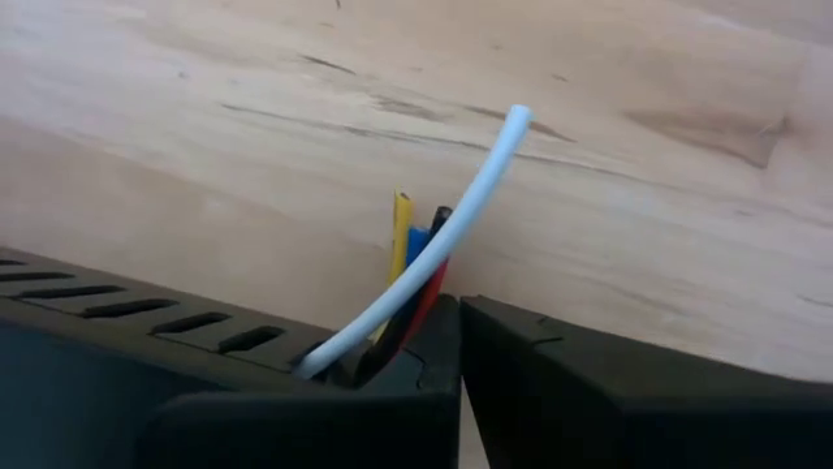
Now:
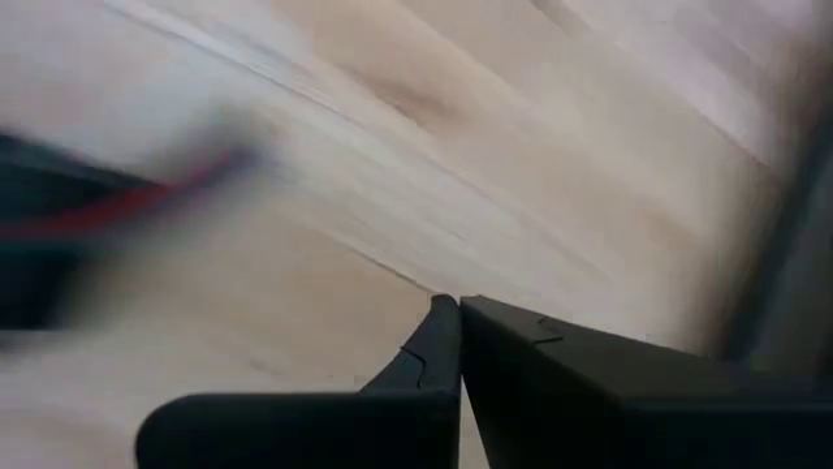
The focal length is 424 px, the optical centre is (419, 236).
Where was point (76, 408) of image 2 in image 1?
out of view
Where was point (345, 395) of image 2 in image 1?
on the gripper
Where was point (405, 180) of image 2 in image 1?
[774, 258]
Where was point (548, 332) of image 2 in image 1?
on the gripper
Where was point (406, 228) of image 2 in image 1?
[792, 326]
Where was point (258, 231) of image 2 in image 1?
hidden
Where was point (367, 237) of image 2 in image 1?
[736, 348]
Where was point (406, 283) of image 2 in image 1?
hidden
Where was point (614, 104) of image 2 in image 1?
out of view
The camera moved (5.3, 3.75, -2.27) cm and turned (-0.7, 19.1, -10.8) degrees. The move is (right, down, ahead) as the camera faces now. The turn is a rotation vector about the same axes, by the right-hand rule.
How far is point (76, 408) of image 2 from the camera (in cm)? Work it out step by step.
Match in image 1: out of view, so can't triangulate
Depth ≈ 12.6 cm
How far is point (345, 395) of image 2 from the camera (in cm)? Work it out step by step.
Match in image 1: it moves with the camera, so can't triangulate
Depth ≈ 3.8 cm
